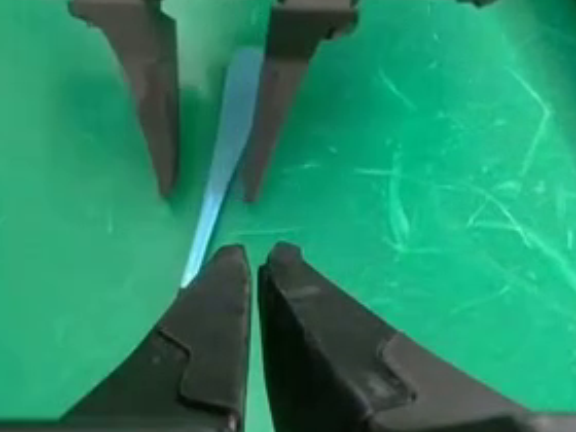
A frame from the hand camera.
(1) Identify whichever of the spot at pixel (289, 313) and the spot at pixel (412, 266) lies farther from the camera.
Solution: spot at pixel (412, 266)
(2) Distance of the spot at pixel (289, 313) relative to the spot at pixel (112, 243) (cm)? Digits only.
Solution: 18.7
(3) Depth estimate for the spot at pixel (328, 379), please. I need it in cm. Digits only.
Solution: 6.9
